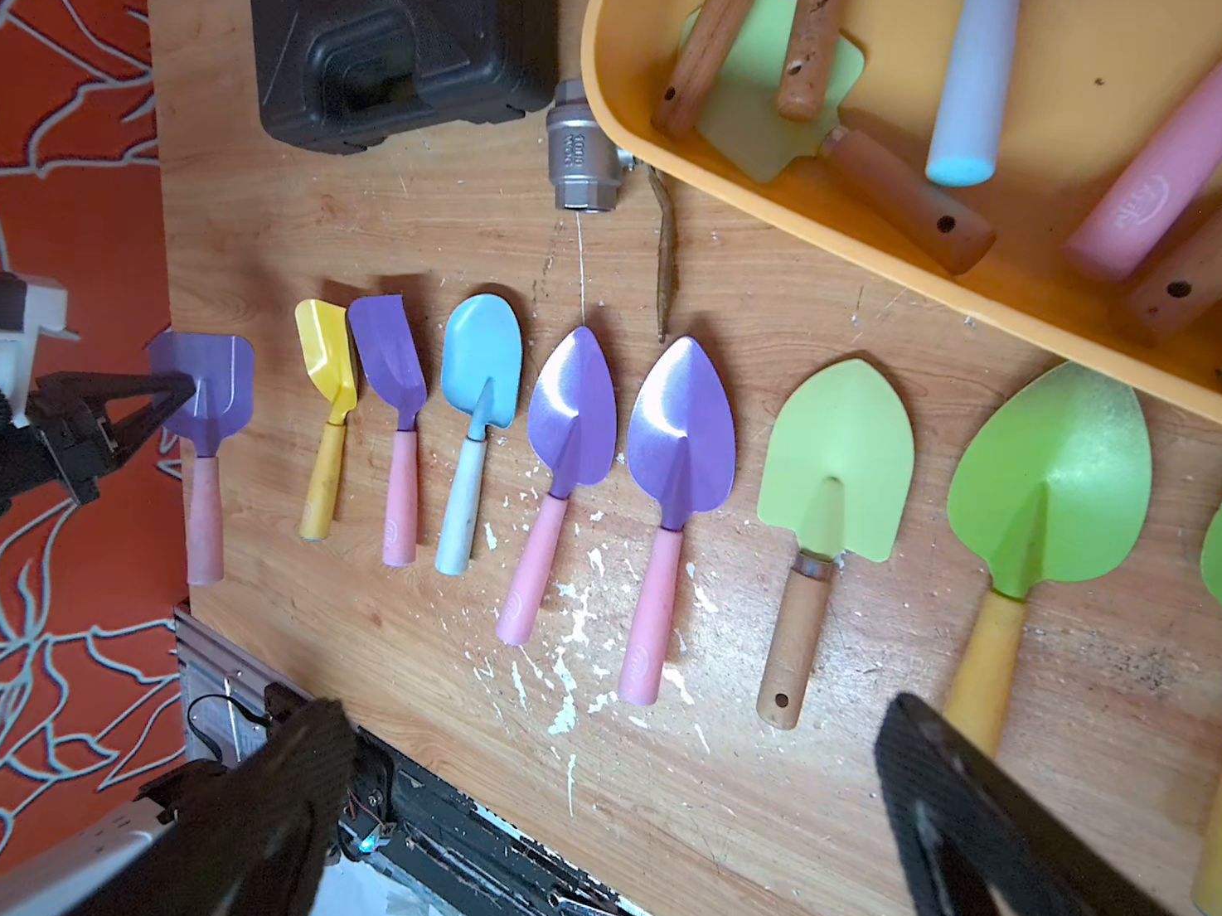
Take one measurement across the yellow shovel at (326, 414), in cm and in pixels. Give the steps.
True size ≈ 19.1 cm
Edge pixels: (325, 302), (329, 530)
Size in pixels = √((329 - 325)² + (530 - 302)²) = 228 px
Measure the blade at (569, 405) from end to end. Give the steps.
True size ≈ 9.1 cm
Edge pixels: (561, 342), (580, 484)
Size in pixels = √((580 - 561)² + (484 - 342)²) = 143 px
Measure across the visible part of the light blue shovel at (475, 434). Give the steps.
True size ≈ 19.9 cm
Edge pixels: (463, 573), (488, 294)
Size in pixels = √((488 - 463)² + (573 - 294)²) = 280 px
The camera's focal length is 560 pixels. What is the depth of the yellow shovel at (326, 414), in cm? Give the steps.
Depth = focal length · true size / size in pixels = 560 · 19.1 / 228 = 46.9 cm
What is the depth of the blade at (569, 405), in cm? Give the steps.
Depth = focal length · true size / size in pixels = 560 · 9.1 / 143 = 35.6 cm
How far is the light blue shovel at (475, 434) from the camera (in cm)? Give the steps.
Depth = focal length · true size / size in pixels = 560 · 19.9 / 280 = 39.8 cm
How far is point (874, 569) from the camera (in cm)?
30.3
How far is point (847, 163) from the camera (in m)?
0.268
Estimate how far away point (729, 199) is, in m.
0.246
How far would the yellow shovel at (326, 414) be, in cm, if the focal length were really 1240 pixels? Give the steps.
Depth = focal length · true size / size in pixels = 1240 · 19.1 / 228 = 103.9 cm
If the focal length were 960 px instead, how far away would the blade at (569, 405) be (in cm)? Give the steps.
Depth = focal length · true size / size in pixels = 960 · 9.1 / 143 = 61.1 cm
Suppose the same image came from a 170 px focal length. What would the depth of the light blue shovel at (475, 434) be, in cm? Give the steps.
Depth = focal length · true size / size in pixels = 170 · 19.9 / 280 = 12.1 cm
